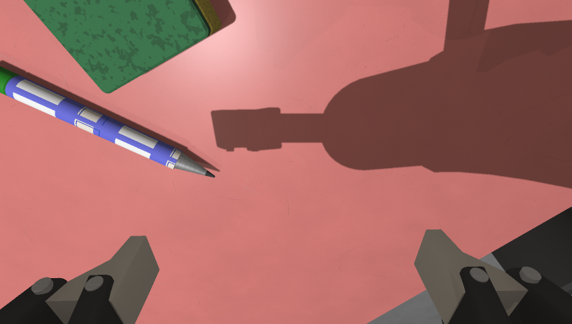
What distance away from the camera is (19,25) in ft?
0.471

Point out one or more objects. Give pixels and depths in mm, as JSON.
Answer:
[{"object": "marker", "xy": [95, 122], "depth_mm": 160}]

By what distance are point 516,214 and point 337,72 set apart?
0.181 meters

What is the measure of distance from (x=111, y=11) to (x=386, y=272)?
269mm

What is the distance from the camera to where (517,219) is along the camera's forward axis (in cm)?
21.0

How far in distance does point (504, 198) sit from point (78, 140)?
30.1 centimetres

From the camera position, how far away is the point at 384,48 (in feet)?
0.477

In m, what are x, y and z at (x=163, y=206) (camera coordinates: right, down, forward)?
(-0.095, 0.034, 0.211)

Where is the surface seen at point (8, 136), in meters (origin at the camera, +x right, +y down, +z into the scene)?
(-0.184, -0.017, 0.180)

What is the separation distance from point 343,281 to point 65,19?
0.269 meters

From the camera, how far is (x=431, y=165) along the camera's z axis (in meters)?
0.185

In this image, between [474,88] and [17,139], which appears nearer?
[474,88]

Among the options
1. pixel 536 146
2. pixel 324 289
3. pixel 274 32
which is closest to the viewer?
pixel 274 32

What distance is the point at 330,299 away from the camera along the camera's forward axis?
0.904ft

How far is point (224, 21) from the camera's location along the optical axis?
14.0cm

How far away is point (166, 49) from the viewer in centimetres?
12.2

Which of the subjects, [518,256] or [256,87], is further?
[518,256]

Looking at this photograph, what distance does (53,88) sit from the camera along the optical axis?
16.2 centimetres
